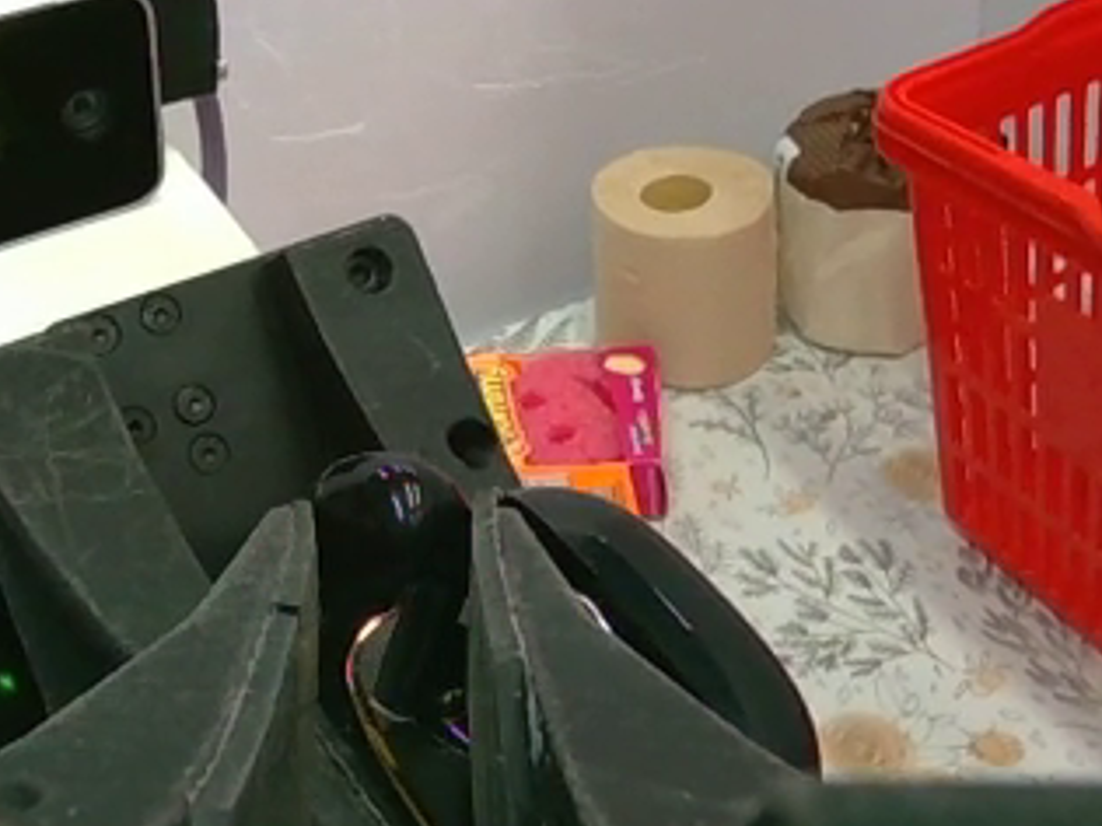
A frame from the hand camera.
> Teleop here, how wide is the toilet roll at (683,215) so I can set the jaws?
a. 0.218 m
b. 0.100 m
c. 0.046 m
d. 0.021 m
b.
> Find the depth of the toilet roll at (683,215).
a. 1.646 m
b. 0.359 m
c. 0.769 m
c.
